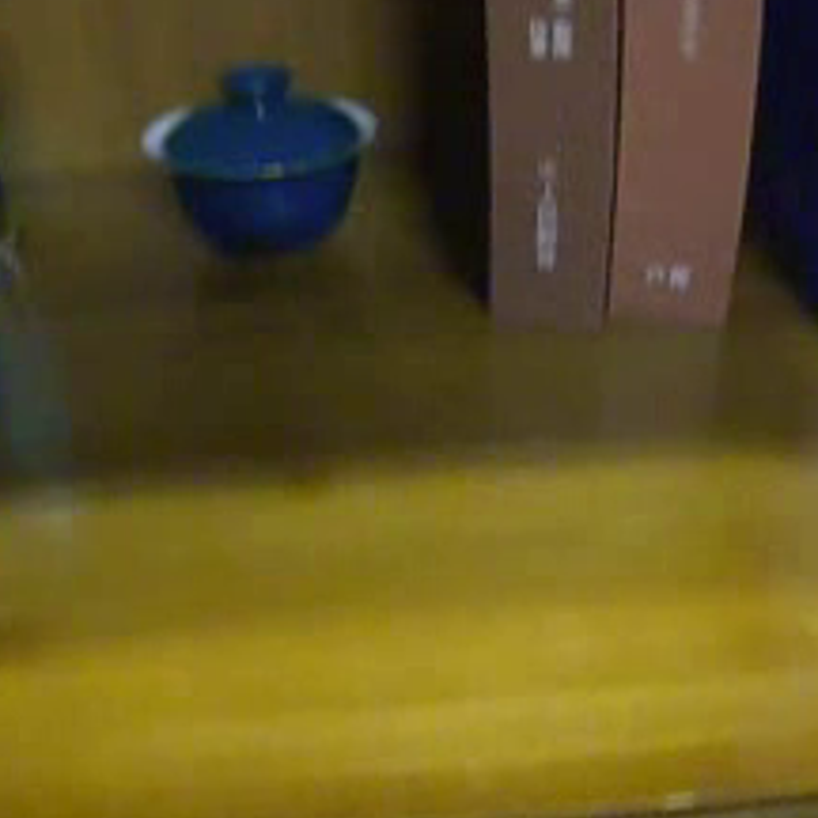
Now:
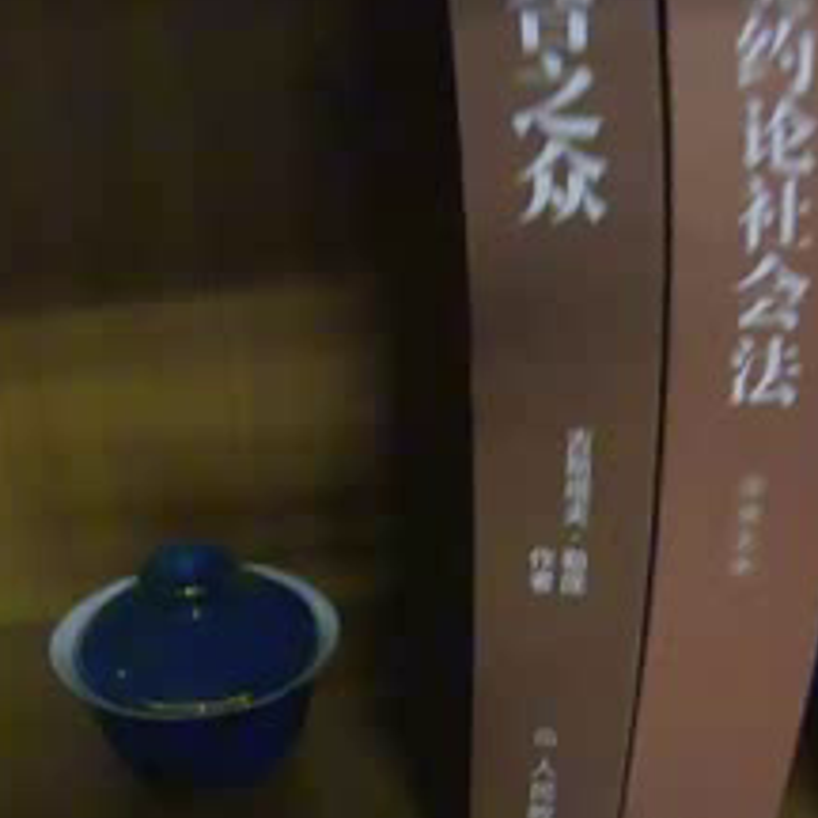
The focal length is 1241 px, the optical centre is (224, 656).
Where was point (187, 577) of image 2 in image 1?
[253, 95]
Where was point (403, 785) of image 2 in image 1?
[434, 253]
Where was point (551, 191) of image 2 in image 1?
out of view
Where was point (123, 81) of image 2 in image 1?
out of view
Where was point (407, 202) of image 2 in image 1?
out of view
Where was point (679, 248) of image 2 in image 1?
out of view
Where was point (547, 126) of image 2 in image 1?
out of view
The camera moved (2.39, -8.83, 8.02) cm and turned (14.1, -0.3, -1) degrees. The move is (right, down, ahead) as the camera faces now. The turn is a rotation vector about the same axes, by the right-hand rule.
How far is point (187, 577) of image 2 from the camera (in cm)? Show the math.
Match in image 1: (253, 95)
Lens distortion: too large to triangulate
Depth by eye ≈ 32.1 cm
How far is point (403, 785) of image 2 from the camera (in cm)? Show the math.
Match in image 1: (434, 253)
Lens distortion: too large to triangulate
Depth by eye ≈ 33.4 cm
